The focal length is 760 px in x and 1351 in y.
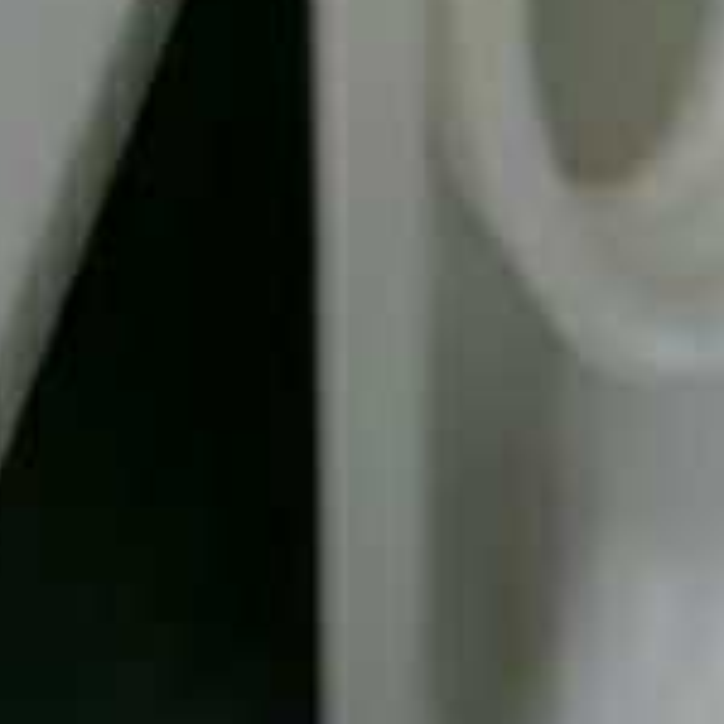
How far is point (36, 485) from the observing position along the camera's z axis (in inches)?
3.35

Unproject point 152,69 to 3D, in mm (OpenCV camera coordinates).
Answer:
(-22, -17, 80)

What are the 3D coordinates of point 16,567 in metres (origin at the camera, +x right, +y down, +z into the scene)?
(-0.039, 0.013, 0.086)

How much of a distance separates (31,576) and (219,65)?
0.04m

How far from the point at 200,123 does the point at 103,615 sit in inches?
1.35

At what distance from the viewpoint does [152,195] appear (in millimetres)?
82

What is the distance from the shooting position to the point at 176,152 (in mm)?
82

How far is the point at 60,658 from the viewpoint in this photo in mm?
89

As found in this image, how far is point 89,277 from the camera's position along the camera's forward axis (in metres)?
0.08

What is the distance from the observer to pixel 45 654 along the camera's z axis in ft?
0.29

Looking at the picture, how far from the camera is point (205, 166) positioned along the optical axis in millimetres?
82

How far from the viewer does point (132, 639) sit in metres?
0.09

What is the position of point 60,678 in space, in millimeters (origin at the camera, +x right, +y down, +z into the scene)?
(-36, 21, 89)

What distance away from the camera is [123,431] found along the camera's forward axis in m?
0.09
